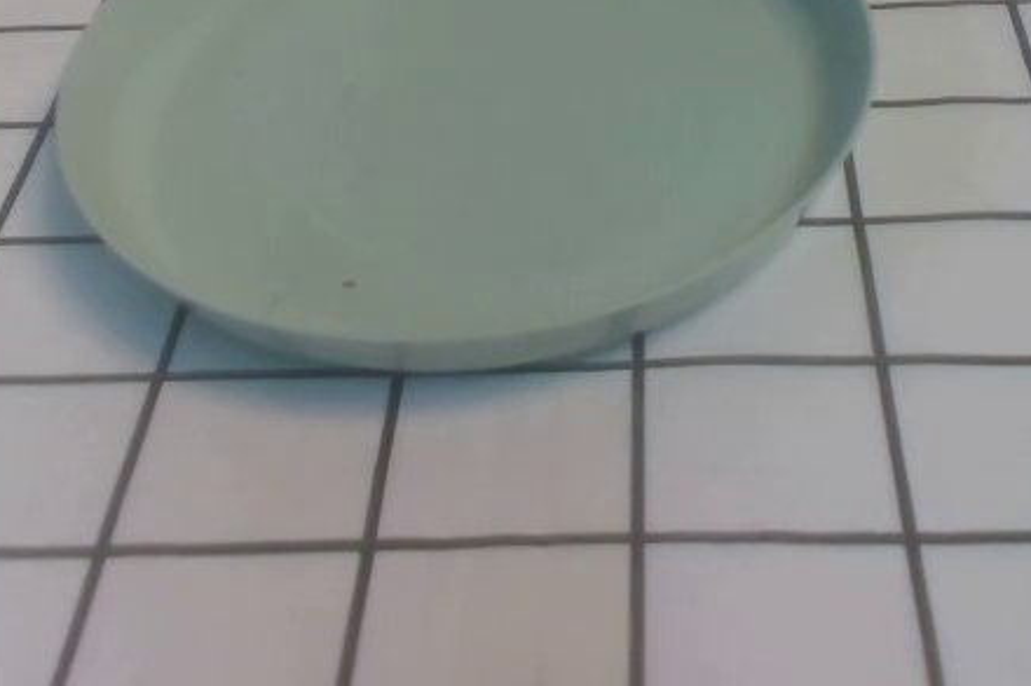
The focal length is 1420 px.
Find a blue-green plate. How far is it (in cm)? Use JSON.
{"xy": [455, 101], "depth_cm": 35.1}
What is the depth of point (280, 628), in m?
0.249
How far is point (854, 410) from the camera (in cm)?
27.8
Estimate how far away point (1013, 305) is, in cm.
29.7
